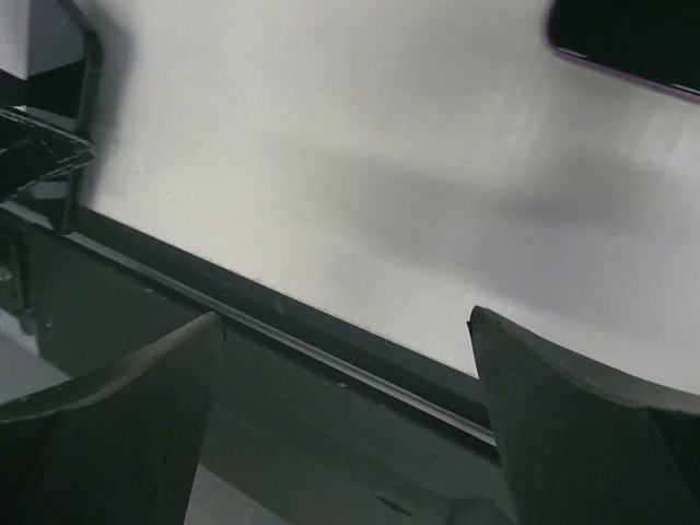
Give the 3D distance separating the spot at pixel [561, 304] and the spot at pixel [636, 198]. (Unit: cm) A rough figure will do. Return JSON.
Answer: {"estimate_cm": 5}
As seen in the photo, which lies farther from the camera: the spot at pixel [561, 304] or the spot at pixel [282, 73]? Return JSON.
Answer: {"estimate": "spot at pixel [282, 73]"}
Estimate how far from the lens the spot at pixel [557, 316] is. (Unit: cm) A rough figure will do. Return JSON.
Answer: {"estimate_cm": 18}
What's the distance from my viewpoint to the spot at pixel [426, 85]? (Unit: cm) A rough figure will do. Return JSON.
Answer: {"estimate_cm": 17}
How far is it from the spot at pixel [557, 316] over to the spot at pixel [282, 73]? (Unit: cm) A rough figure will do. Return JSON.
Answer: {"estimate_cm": 16}
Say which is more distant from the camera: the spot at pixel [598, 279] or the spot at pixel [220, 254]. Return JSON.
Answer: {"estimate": "spot at pixel [220, 254]"}
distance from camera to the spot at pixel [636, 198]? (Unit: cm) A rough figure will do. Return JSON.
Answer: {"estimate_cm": 15}
